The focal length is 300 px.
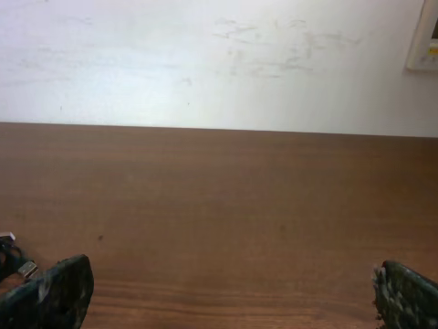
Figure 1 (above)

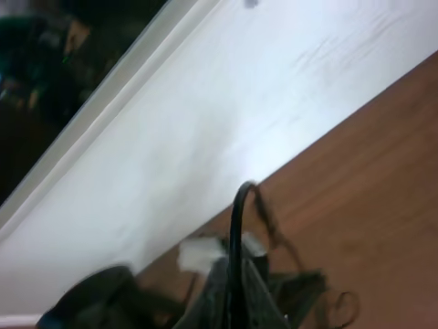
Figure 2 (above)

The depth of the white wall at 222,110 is 50.8 cm.
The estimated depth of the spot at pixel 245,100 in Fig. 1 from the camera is 59.8 cm.
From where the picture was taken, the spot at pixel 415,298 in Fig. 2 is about 41.9 cm away.
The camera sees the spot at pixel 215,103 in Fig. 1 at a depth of 60.4 cm.
